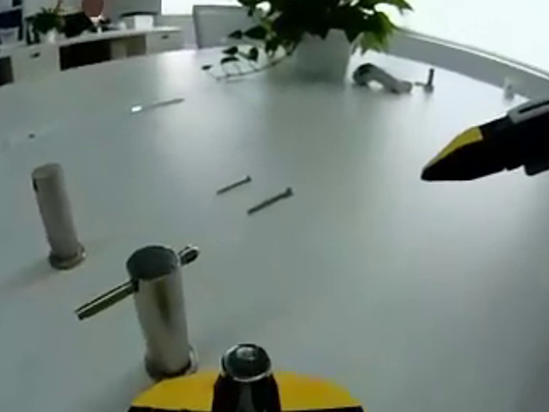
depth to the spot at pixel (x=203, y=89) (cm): 63.9
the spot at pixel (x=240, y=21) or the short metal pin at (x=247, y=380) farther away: spot at pixel (x=240, y=21)
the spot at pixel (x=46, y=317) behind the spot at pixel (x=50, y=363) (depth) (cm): 2.4
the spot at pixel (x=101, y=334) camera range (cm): 16.1
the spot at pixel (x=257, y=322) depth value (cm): 18.3
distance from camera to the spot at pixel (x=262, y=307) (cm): 19.3
